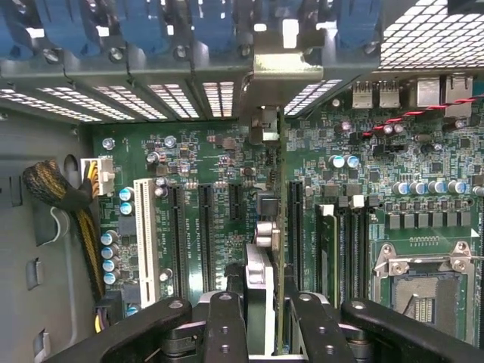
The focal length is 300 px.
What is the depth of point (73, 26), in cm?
8.0
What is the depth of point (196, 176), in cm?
20.5
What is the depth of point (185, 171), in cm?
20.4
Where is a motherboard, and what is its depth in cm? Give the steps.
Position in the image: (382, 209)
Edges: (100, 220), (478, 224)
Size in the image = sqrt((478 - 100)**2 + (224 - 220)**2) = 378 px
True size ~ 27.1 cm
Depth = focal length * true size / size in the image = 300 * 27.1 / 378 = 21.5 cm
